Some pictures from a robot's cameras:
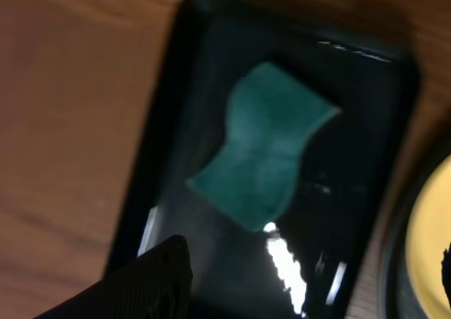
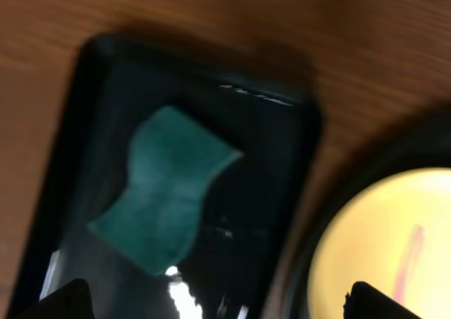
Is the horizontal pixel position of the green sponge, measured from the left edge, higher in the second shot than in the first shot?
no
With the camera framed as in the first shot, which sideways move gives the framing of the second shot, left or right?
right
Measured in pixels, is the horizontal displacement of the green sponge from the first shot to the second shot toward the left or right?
left
